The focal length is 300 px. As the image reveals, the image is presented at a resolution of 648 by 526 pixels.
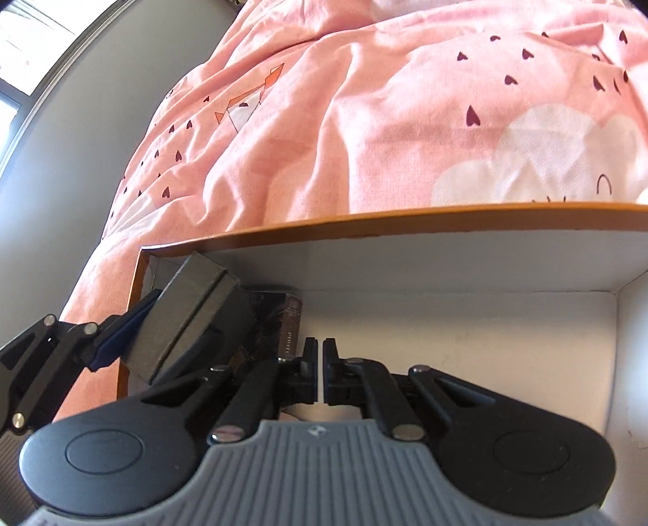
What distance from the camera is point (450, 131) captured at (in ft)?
0.53

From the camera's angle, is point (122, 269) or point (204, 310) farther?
point (122, 269)

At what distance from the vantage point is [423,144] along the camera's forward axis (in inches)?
6.71

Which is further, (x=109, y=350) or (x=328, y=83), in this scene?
(x=328, y=83)

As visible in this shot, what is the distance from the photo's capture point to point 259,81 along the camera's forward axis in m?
0.28

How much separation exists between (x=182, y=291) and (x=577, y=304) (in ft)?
0.71

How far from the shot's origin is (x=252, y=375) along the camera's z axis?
0.275ft

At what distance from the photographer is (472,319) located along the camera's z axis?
0.16 meters

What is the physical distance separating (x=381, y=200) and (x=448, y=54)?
132mm

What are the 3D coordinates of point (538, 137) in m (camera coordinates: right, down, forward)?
(0.126, -0.075, 0.138)

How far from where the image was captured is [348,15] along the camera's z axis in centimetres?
25.8

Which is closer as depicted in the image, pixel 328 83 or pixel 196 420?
pixel 196 420

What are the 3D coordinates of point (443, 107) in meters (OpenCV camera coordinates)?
(0.073, -0.096, 0.163)

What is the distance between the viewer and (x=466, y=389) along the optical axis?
0.07 metres

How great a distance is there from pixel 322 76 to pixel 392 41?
0.08 meters

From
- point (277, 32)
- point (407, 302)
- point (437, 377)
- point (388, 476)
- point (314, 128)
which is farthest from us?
point (277, 32)

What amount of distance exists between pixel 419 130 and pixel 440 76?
0.05 meters

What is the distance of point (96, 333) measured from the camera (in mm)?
124

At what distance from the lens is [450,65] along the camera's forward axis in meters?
0.17

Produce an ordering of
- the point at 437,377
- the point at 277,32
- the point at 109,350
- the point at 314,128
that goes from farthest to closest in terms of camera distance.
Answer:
the point at 277,32 → the point at 314,128 → the point at 109,350 → the point at 437,377

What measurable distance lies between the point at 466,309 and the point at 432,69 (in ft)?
0.54

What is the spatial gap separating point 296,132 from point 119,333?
18.6cm

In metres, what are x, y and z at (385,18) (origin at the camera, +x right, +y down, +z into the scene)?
(0.067, -0.266, 0.251)
